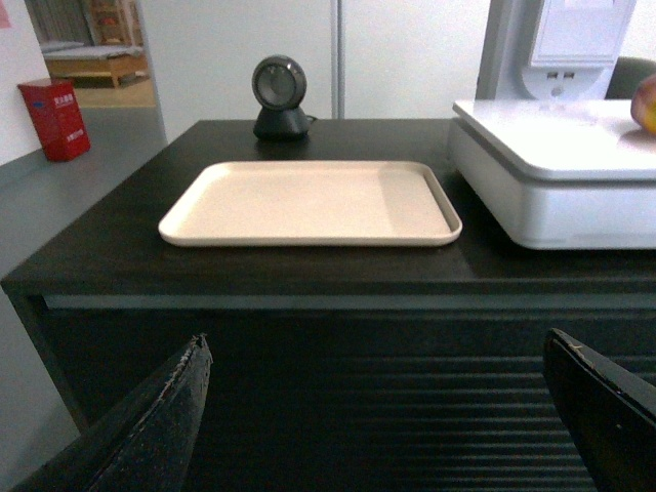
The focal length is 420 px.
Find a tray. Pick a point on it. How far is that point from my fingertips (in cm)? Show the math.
Where the fingertips would meet: at (372, 348), depth ≈ 10.0 cm
Tray: at (260, 202), depth ≈ 48.9 cm
Ahead = object depth − fingertip depth = 48.9 − 10.0 = 38.9 cm
Right of the fingertips ≈ -9.8 cm
Down from the fingertips ≈ -8.5 cm
Distance = √(ahead² + right² + down²) = √(38.9² + (-9.8)² + (-8.5)²) = 41.0 cm
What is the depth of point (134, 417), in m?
0.072
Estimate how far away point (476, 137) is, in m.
0.469
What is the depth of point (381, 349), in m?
0.379
